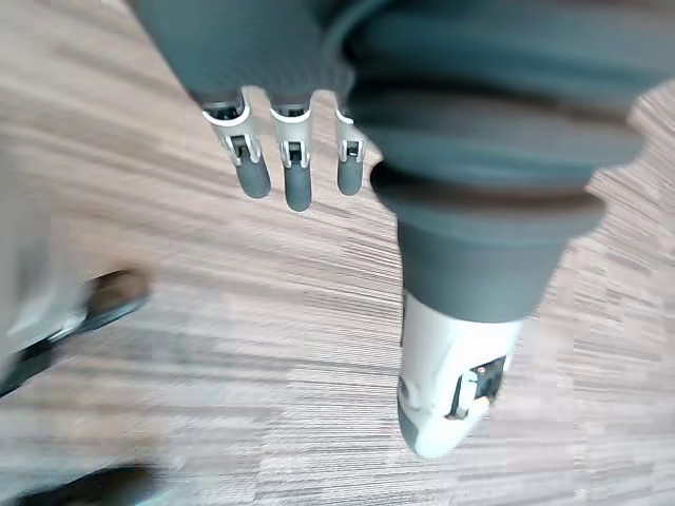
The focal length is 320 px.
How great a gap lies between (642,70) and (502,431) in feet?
3.046

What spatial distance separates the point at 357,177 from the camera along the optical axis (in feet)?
0.579

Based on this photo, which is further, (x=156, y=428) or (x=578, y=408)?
(x=578, y=408)

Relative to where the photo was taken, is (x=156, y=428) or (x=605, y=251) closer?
(x=156, y=428)

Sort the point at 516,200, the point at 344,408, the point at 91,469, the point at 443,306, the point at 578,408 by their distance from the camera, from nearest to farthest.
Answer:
the point at 516,200, the point at 443,306, the point at 91,469, the point at 344,408, the point at 578,408

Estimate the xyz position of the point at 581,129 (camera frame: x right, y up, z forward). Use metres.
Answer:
(0.048, 0.027, 0.064)

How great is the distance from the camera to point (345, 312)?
64.6 centimetres

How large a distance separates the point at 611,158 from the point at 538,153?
0.074ft

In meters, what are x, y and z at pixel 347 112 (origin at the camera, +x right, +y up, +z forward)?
(0.001, 0.034, 0.073)

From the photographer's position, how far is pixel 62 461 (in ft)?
1.471

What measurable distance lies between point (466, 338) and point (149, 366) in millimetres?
555

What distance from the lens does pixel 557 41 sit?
49 mm

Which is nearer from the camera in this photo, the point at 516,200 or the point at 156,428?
the point at 516,200

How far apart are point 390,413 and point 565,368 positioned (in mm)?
593

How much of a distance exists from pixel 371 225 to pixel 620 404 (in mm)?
1038

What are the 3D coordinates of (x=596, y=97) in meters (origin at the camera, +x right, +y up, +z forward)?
(0.049, 0.032, 0.062)

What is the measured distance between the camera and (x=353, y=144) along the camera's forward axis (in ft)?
0.504

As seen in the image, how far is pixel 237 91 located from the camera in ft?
0.303

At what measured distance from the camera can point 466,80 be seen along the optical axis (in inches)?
2.08

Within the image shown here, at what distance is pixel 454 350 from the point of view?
0.315 feet

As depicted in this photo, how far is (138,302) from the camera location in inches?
19.25

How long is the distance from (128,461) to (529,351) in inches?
35.93

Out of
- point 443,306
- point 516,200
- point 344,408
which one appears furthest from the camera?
point 344,408
